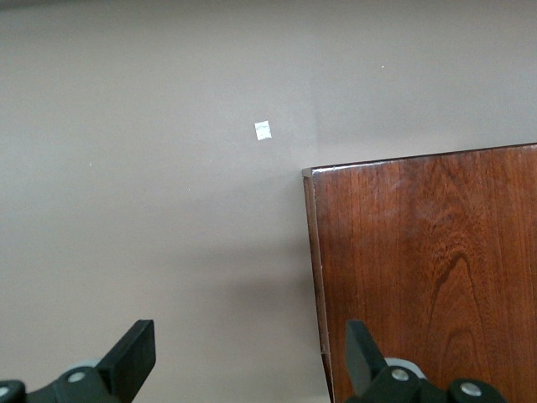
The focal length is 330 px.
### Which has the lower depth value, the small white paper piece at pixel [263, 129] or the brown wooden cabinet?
brown wooden cabinet

